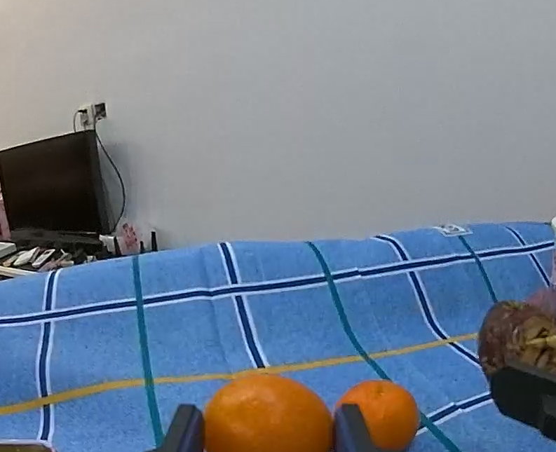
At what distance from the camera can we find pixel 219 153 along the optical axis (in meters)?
1.492

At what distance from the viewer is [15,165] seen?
1.782 metres

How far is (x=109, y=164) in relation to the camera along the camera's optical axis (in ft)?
5.609

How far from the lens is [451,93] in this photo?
1.130 meters

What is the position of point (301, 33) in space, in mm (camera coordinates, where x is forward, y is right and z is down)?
(1270, 74, -619)

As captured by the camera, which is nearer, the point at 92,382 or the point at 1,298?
the point at 92,382

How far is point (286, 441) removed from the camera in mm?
103

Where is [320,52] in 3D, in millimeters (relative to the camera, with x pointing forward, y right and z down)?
(1260, 132, -548)

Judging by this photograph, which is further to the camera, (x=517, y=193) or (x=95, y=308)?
(x=517, y=193)

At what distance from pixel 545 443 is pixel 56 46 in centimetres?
215.1

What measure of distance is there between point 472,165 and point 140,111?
120.2 centimetres

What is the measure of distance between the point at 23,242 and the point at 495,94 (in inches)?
82.65

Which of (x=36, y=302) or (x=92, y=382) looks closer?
(x=92, y=382)

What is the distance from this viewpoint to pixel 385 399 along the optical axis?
0.204m

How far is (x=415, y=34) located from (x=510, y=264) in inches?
38.47

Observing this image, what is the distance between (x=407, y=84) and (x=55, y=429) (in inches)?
47.94

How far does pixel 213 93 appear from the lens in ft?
4.738

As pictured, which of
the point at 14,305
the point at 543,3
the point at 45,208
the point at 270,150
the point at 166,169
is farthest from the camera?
the point at 45,208

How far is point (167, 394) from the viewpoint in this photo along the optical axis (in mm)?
249

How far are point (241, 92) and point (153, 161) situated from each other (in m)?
0.460

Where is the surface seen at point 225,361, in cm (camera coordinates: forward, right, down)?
(28.4, -3.7, 9.3)

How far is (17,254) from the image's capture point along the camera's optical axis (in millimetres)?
1786

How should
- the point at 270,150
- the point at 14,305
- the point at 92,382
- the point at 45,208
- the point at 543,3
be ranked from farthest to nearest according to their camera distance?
the point at 45,208, the point at 270,150, the point at 543,3, the point at 14,305, the point at 92,382
